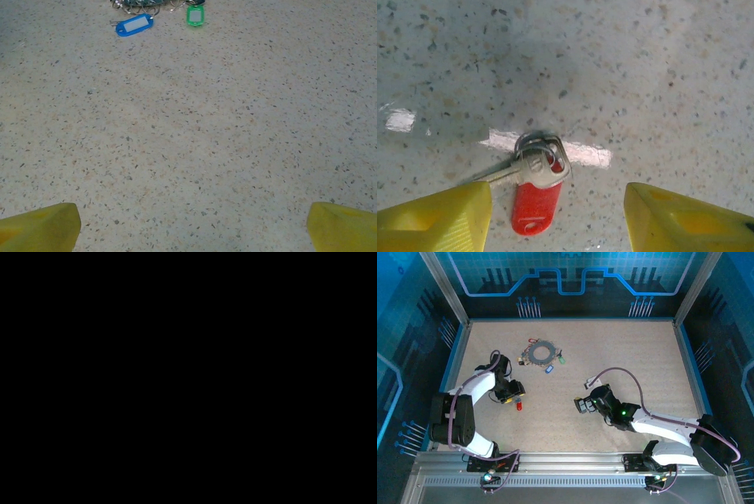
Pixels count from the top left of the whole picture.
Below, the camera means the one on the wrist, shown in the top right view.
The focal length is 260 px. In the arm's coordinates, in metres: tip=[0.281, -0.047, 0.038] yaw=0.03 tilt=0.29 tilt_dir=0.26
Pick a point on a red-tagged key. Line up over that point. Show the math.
Red-tagged key: pixel (536, 202)
Spot straight below the gripper: (541, 151)
Gap right in the image ≈ -0.003 m
Gap up in the image ≈ -0.030 m
Image right, in the arm's axes = (cos(yaw), sin(yaw)) = (cos(0.03), sin(0.03)) = (1.000, 0.030)
Image up, in the arm's axes = (-sin(yaw), cos(yaw)) = (-0.030, 1.000)
Move = gap right × image right + gap up × image up = -0.003 × (1.000, 0.030) + (-0.030) × (-0.030, 1.000) = (-0.002, -0.030) m
Goal = tip + move = (0.281, -0.047) + (-0.002, -0.030) = (0.279, -0.077) m
Distance to move = √((-0.002)² + (-0.030)²) = 0.030 m
Lined up before moving (within 0.02 m)? 0.030 ≥ 0.02, so no
